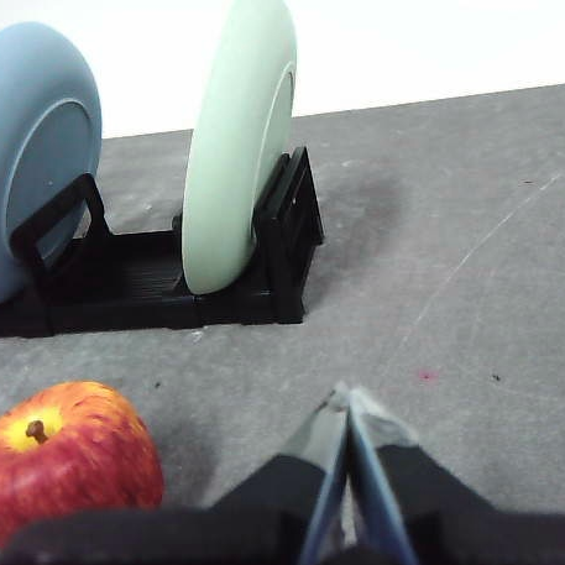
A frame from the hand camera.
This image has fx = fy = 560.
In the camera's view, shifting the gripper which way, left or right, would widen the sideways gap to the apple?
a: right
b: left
a: right

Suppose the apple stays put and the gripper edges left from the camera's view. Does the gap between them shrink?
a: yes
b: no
a: yes

